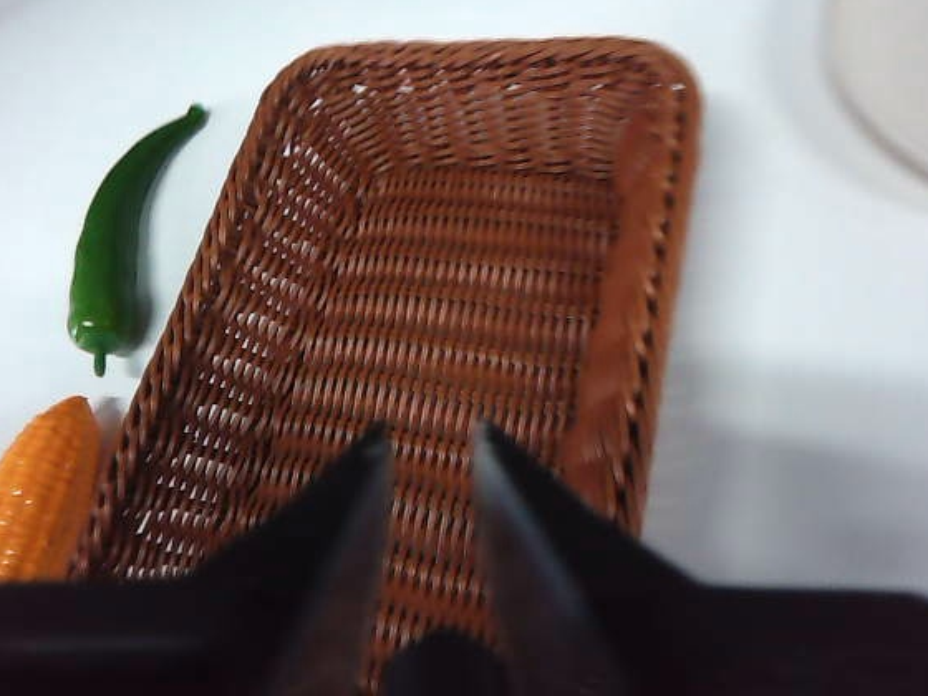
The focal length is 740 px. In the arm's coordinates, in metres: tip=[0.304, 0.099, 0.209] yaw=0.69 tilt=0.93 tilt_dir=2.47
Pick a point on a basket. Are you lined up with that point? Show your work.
Basket: pixel (441, 247)
Spot straight below the gripper: (563, 620)
Gap right in the image ~ -0.044 m
Gap up in the image ~ 0.166 m
Image right, in the arm's axes = (cos(yaw), sin(yaw)) = (cos(0.69), sin(0.69)) = (0.771, 0.637)
Image up, in the arm's axes = (-sin(yaw), cos(yaw)) = (-0.637, 0.771)
Move = gap right * image right + gap up * image up = -0.044 * (0.771, 0.637) + 0.166 * (-0.637, 0.771) = (-0.140, 0.100) m
Target = tip + move = (0.304, 0.099) + (-0.140, 0.100) = (0.164, 0.199) m
Length of the move = sqrt((-0.140)**2 + 0.100**2) = 0.172 m
Lined up (within 0.02 m)? 0.172 >= 0.02, so no
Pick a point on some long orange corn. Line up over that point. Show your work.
Long orange corn: pixel (29, 517)
Spot straight below the gripper: (563, 620)
Gap right in the image ~ -0.203 m
Gap up in the image ~ 0.037 m
Image right, in the arm's axes = (cos(yaw), sin(yaw)) = (cos(0.69), sin(0.69)) = (0.771, 0.637)
Image up, in the arm's axes = (-sin(yaw), cos(yaw)) = (-0.637, 0.771)
Move = gap right * image right + gap up * image up = -0.203 * (0.771, 0.637) + 0.037 * (-0.637, 0.771) = (-0.180, -0.101) m
Target = tip + move = (0.304, 0.099) + (-0.180, -0.101) = (0.124, -0.002) m
Length of the move = sqrt((-0.180)**2 + (-0.101)**2) = 0.206 m
Lined up before moving (within 0.02 m)? 0.206 >= 0.02, so no
